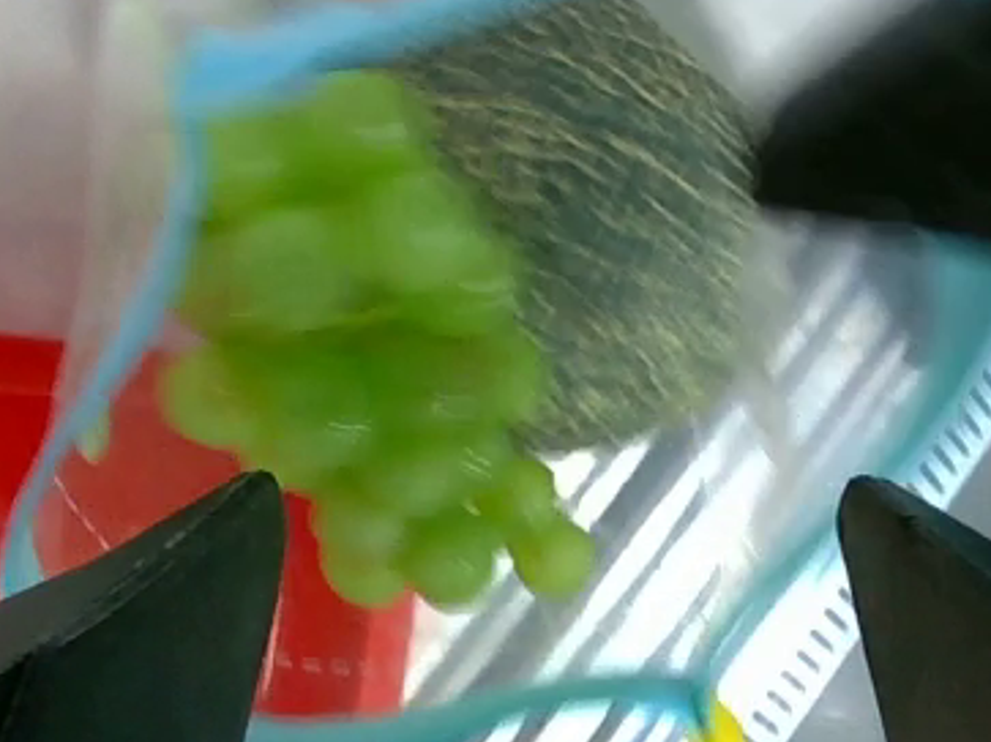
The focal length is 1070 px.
end effector tip to the melon distance	86 millimetres
